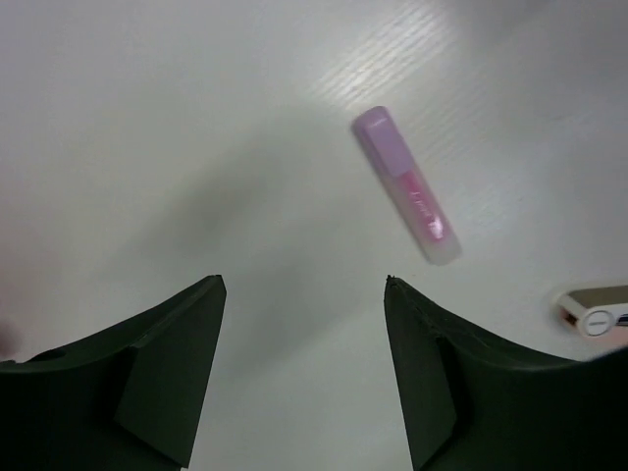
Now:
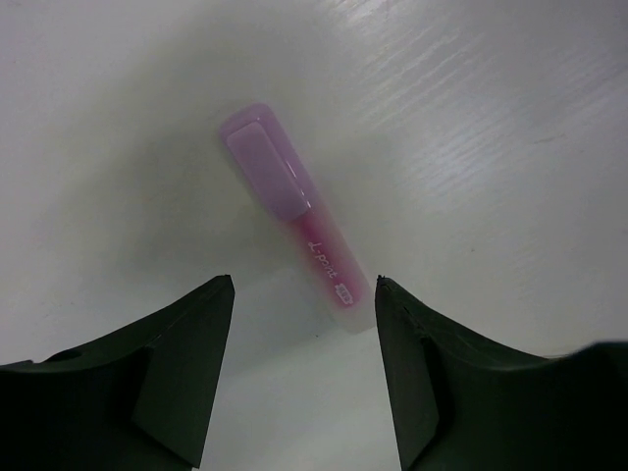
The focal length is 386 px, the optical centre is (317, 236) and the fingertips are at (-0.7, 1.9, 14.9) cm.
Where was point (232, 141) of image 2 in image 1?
[371, 129]
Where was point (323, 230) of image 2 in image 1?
[419, 183]
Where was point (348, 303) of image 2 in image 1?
[438, 238]
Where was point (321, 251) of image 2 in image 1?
[419, 198]
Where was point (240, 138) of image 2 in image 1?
[376, 127]
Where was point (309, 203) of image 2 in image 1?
[411, 166]
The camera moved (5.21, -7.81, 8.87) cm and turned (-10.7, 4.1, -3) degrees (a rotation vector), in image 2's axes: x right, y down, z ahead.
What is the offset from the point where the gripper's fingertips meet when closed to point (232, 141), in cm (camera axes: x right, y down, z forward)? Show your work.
Match in image 1: (371, 129)
Lens distortion: small
Corrected for the turn = (371, 129) rotated by (10.7, -4.1, 3) degrees = (354, 50)
Disparity in x = 354 - 232 = 122 px
Pixels from centre = 354 - 317 = 37 px
Depth = (focal length * move right - pixels from centre * move ahead) / disparity = (386 * 5.21 - 37 * 8.87) / 122 = (2011.06 - 328.19) / 122 = 1682.87 / 122 = 13.8 cm
Right of the camera = (x - centre x) * depth / focal length = (232 - 317) * 13.8 / 386 = -3.0 cm
Down from the camera = (y - centre y) * depth / focal length = (141 - 236) * 13.8 / 386 = -3.4 cm
Offset = (right, down, depth) - fingertips = (-3.0, -3.4, 13.8) - (-0.7, 1.9, 14.9) = (-2.3, -5.3, -1.1) cm
Between the fingers? no
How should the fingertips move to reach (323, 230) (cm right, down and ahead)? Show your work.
Match in image 1: (419, 183)
Lens distortion: small
Corrected for the turn = (419, 183) rotated by (10.7, -4.1, 3) degrees = (398, 113)
Disparity in y = 113 - 230 = -117 px
Pixels from centre = 113 - 236 = -123 px
Depth = (focal length * move down - pixels from centre * move ahead) / disparity = (386 * (-7.81) - (-123) * 8.87) / (-117) = (-3014.66 - (-1091.01)) / (-117) = -1923.65 / (-117) = 16.4 cm
Right of the camera = (x - centre x) * depth / focal length = (323 - 317) * 16.4 / 386 = 0.3 cm
Down from the camera = (y - centre y) * depth / focal length = (230 - 236) * 16.4 / 386 = -0.3 cm
Offset = (right, down, depth) - fingertips = (0.3, -0.3, 16.4) - (-0.7, 1.9, 14.9) = (1.0, -2.2, 1.5) cm
Between the fingers? no
